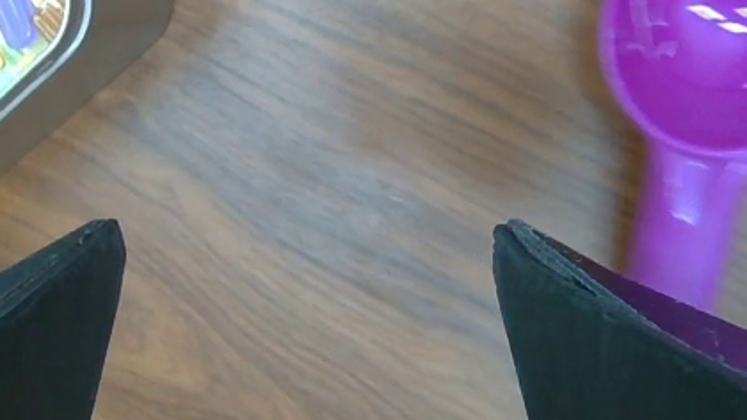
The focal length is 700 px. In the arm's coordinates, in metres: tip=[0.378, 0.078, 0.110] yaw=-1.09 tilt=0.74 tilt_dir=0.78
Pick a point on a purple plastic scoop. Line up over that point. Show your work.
Purple plastic scoop: pixel (733, 15)
Spot straight below the gripper: (380, 154)
Gap right in the picture ≈ 0.099 m
Gap up in the picture ≈ 0.047 m
Picture right, in the arm's axes = (cos(yaw), sin(yaw)) = (cos(-1.09), sin(-1.09)) = (0.462, -0.887)
Picture up, in the arm's axes = (-sin(yaw), cos(yaw)) = (0.887, 0.462)
Move = gap right × picture right + gap up × picture up = 0.099 × (0.462, -0.887) + 0.047 × (0.887, 0.462) = (0.087, -0.066) m
Target = tip + move = (0.378, 0.078) + (0.087, -0.066) = (0.465, 0.012) m
Distance to move = √(0.087² + (-0.066)²) = 0.109 m
Lined up already (within 0.02 m)? 0.109 ≥ 0.02, so no
